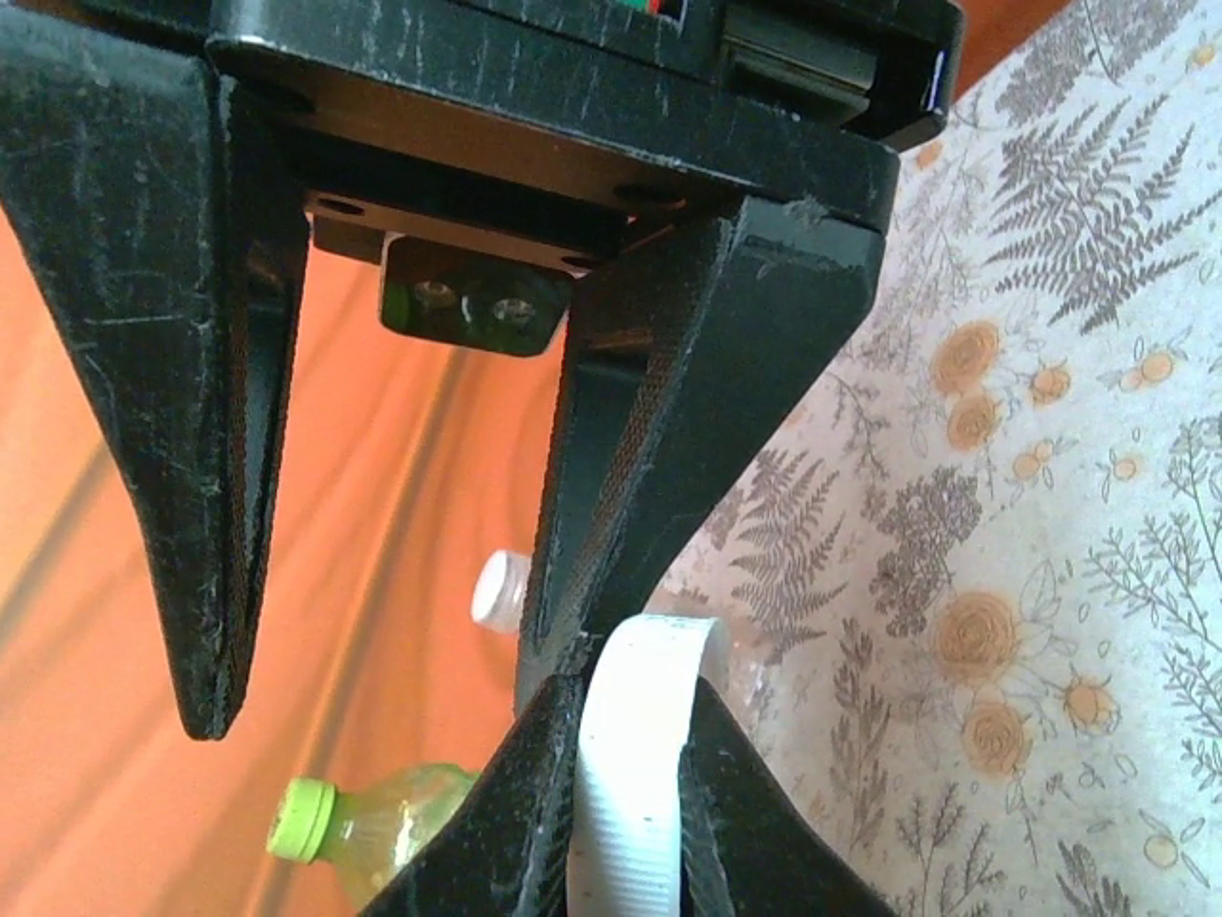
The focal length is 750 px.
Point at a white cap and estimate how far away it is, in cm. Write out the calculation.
Position in the image: (499, 600)
Opposite edges: (492, 628), (507, 553)
Span in the image = √((507 - 492)² + (628 - 553)²) = 76 px
Physical span ≈ 3.8 cm
Depth = focal length · physical span / span in the image = 750 · 3.8 / 76 = 37.5 cm
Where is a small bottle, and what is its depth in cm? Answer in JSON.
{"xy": [367, 831], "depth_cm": 30.2}
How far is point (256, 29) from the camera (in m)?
0.061
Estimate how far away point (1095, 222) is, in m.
0.340
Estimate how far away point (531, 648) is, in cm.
11.4
